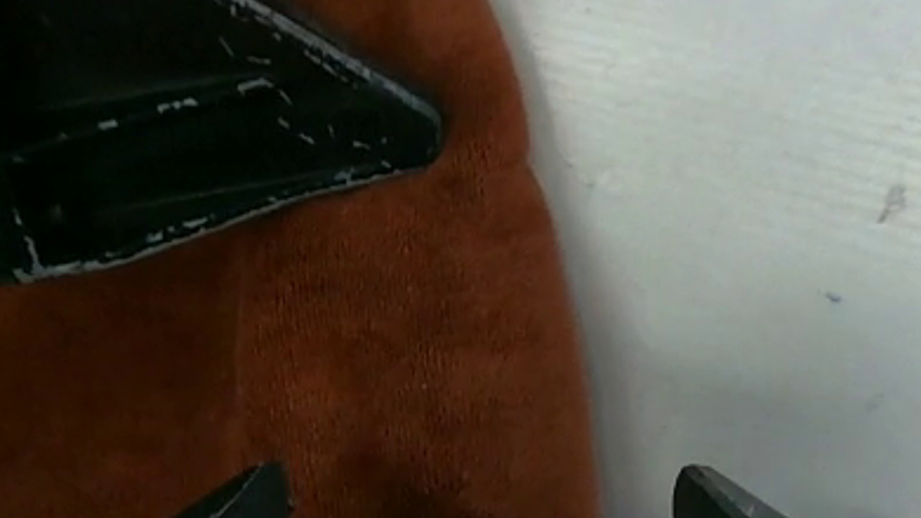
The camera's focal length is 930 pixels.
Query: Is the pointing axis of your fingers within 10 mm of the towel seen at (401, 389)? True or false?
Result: False
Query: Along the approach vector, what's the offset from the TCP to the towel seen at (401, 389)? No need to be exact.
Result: 4 cm
